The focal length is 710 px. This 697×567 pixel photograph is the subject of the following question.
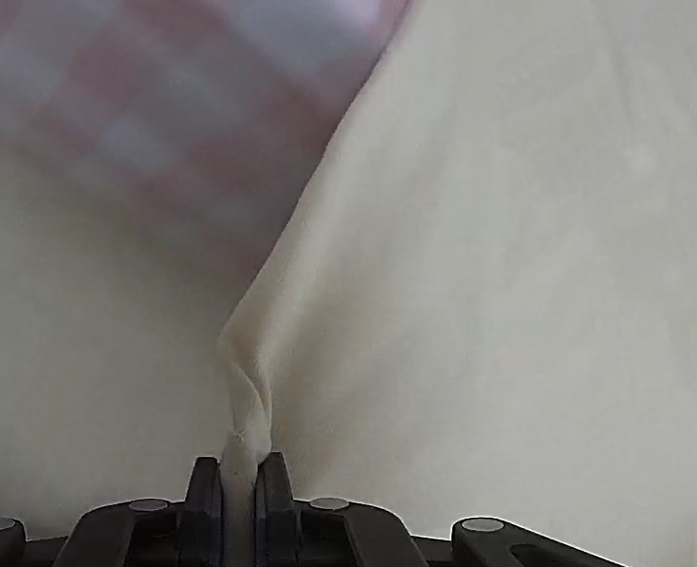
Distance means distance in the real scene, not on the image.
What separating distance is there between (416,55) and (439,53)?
0.039ft

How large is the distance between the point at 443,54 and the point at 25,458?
0.69 m

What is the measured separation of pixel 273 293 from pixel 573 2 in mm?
201

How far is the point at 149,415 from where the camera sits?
82.5cm

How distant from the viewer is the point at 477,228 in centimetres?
19.4

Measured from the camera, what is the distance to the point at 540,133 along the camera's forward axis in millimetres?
225

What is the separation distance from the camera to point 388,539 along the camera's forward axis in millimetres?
92

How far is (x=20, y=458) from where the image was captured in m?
0.70

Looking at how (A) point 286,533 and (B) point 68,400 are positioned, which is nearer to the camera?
(A) point 286,533

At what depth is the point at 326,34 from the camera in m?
0.17

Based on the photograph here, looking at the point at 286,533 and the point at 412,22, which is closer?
the point at 286,533

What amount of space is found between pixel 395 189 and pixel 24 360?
67.9 cm

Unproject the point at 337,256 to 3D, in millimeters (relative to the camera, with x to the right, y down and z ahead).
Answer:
(-2, -5, 147)

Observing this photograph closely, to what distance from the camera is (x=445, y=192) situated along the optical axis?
0.18 metres

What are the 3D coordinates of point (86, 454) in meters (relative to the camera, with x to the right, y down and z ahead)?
(-0.298, 0.198, 0.761)

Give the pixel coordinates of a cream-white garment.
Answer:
(547, 141)

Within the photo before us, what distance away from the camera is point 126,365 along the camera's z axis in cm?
81.3
